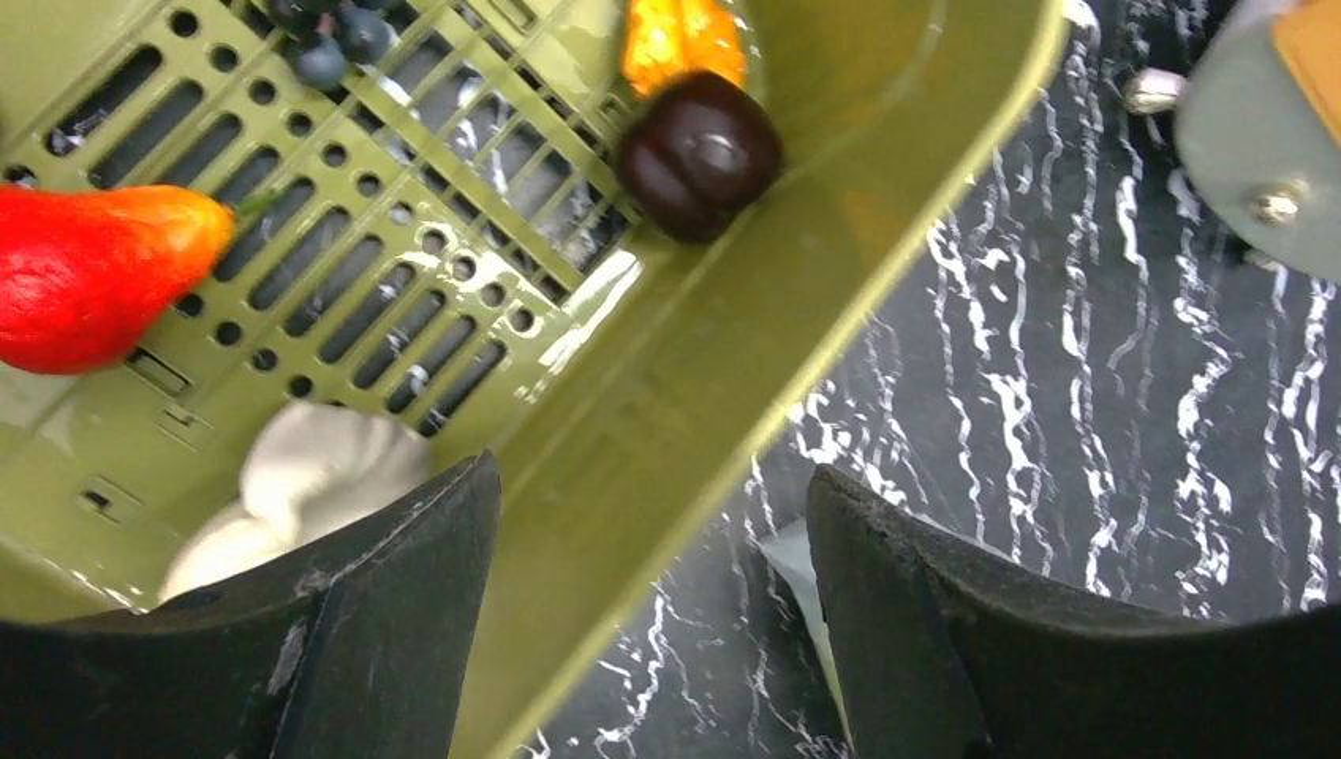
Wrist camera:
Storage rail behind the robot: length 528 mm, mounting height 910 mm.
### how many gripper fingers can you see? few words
Two fingers.

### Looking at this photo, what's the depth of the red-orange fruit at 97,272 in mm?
199

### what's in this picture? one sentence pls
A gripper's two dark fingers are over the edge of an olive-green slotted basket holding fruit-like items, on a black surface with white veins.

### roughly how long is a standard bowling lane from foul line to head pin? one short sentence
It's 60 feet, or about 18.3 m.

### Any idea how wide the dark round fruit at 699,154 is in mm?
59

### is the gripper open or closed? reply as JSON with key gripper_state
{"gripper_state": "open"}

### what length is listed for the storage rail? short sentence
The storage rail is listed as 528 mm long.

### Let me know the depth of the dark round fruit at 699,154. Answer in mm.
250

